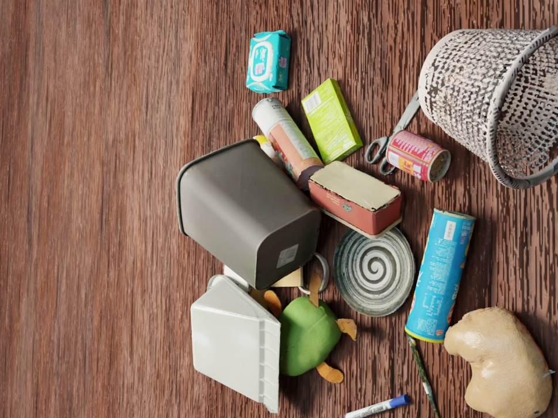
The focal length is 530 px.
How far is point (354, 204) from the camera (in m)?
0.923
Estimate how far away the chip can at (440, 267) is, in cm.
87.4
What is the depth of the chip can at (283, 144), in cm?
108.5
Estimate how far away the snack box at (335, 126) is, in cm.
105.9
